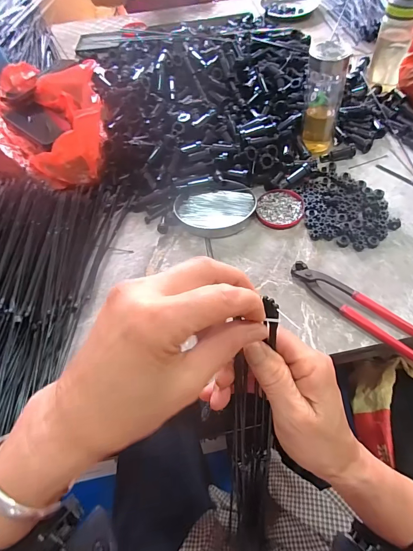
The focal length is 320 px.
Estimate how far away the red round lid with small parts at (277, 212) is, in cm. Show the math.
Edges: (255, 209), (304, 209)
Physical size: about 8.4 cm
Apparent size = 304 - 255 = 49 px
Distance from the camera = focal length * physical size / apparent size = 320 * 8.4 / 49 = 54.9 cm
